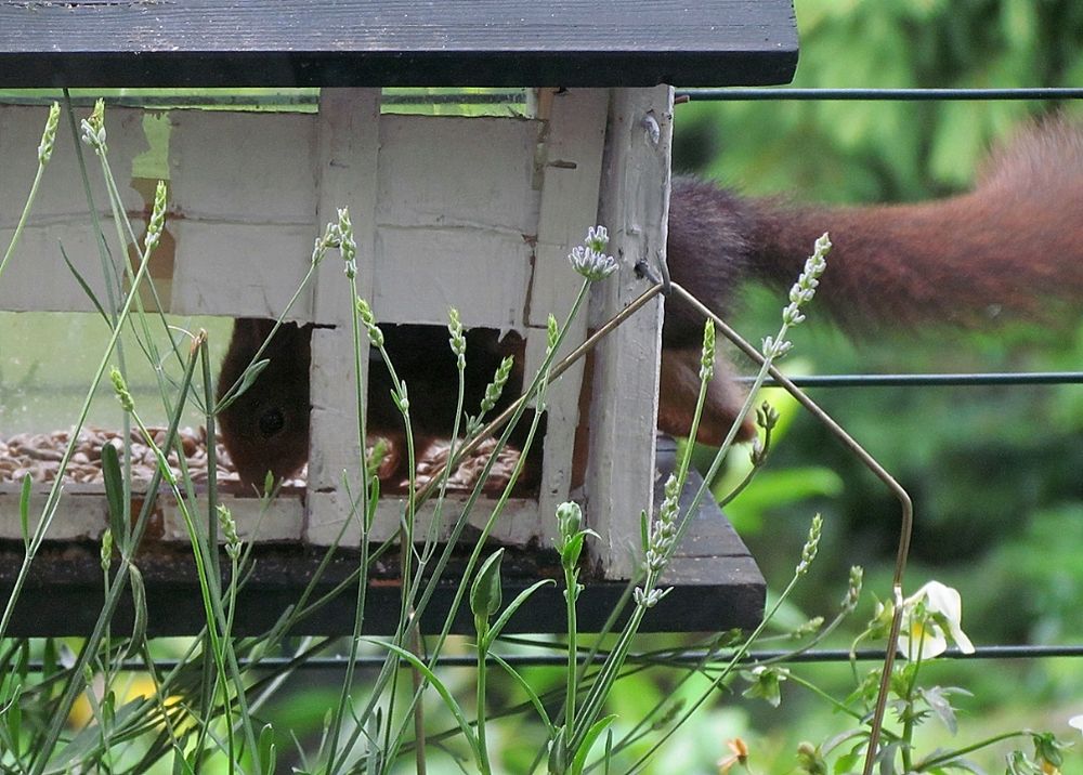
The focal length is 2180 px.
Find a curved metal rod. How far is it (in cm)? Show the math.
Pixel: (552, 376)
Edges: (418, 493), (663, 283)
Span in pixels = √((663 − 418)² + (493 − 283)²) = 323 px
Actual span ≈ 11.7 cm
Depth = focal length × actual span / span in pixels = 2180 × 11.7 / 323 = 79.0 cm
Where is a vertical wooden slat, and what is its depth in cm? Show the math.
Pixel: (638, 333)
Edges: (616, 576), (642, 91)
Span in pixels = √((642 − 616)² + (576 − 91)²) = 486 px
Actual span ≈ 21.3 cm
Depth = focal length × actual span / span in pixels = 2180 × 21.3 / 486 = 95.5 cm
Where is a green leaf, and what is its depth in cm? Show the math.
Pixel: (439, 691)
Edges: (374, 638), (480, 760)
Span in pixels = √((480 − 374)² + (760 − 638)²) = 162 px
Actual span ≈ 5.3 cm
Depth = focal length × actual span / span in pixels = 2180 × 5.3 / 162 = 71.3 cm
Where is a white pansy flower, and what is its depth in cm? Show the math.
Pixel: (933, 622)
Edges: (922, 657), (944, 585)
Span in pixels = √((944 − 922)² + (657 − 585)²) = 75 px
Actual span ≈ 3.0 cm
Depth = focal length × actual span / span in pixels = 2180 × 3.0 / 75 = 87.2 cm
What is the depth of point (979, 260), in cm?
132.5
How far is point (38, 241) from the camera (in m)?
0.945
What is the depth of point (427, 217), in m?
0.953
